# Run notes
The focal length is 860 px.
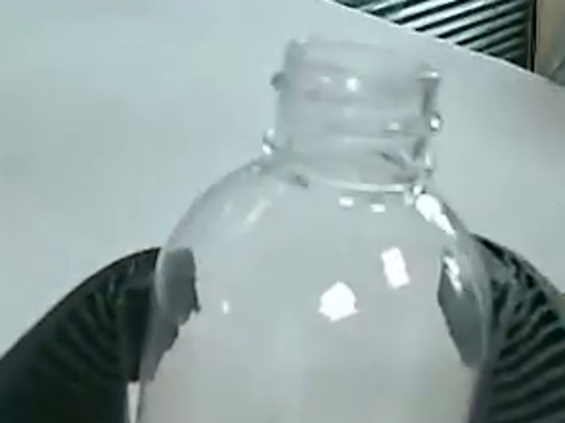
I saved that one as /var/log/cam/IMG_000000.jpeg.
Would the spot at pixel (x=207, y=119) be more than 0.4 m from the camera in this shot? Yes
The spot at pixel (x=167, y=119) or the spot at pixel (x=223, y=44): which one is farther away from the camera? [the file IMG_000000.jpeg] spot at pixel (x=223, y=44)
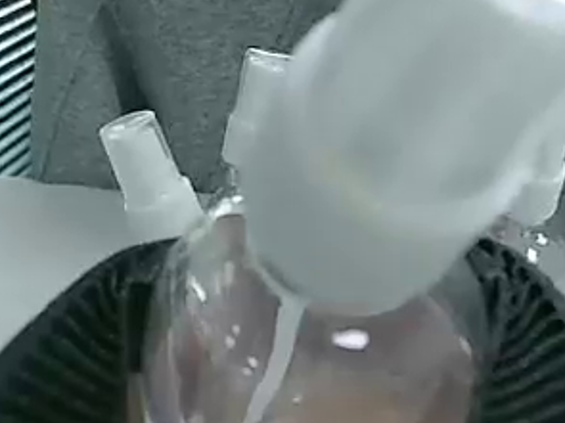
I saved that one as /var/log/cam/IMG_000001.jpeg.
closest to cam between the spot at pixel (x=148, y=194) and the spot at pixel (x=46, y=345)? spot at pixel (x=46, y=345)
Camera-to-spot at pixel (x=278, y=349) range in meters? 0.101
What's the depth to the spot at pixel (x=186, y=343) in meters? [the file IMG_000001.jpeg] 0.104
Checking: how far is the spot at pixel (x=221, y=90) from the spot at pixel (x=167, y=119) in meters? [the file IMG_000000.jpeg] 0.050
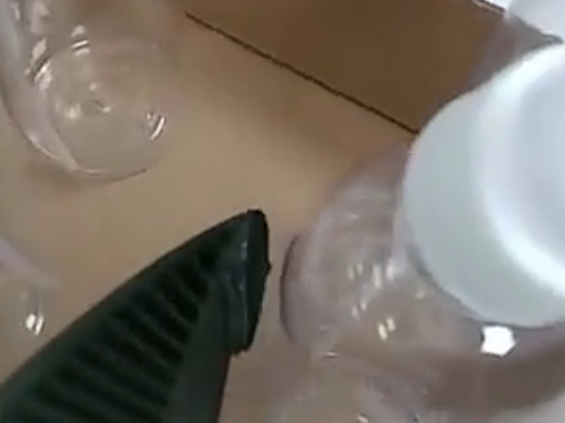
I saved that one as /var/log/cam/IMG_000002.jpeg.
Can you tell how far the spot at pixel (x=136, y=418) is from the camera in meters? 0.096
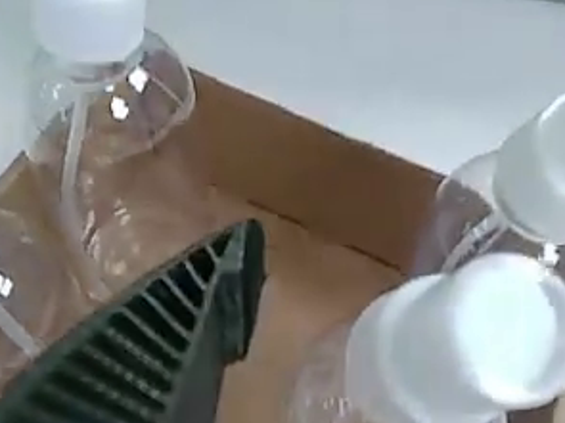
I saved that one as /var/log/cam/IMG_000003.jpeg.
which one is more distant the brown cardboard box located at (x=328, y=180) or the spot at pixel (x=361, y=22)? spot at pixel (x=361, y=22)
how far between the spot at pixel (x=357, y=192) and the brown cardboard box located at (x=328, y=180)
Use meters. 0.010
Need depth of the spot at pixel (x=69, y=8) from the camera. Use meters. 0.166
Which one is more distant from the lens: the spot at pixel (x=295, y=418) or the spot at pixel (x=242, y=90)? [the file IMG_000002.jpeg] spot at pixel (x=242, y=90)
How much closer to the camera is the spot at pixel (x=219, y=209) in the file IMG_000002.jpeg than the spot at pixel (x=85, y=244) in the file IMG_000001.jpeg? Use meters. 0.295
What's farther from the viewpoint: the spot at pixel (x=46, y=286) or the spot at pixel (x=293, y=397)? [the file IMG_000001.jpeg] spot at pixel (x=46, y=286)
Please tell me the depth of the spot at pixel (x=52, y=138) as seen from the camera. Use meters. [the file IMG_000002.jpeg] 0.207
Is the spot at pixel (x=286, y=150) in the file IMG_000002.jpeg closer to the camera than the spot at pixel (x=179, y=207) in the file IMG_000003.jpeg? Yes
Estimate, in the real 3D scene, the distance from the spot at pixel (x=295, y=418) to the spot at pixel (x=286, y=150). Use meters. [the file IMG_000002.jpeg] 0.067
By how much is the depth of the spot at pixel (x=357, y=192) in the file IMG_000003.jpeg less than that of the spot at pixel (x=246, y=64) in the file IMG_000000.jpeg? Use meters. 0.305
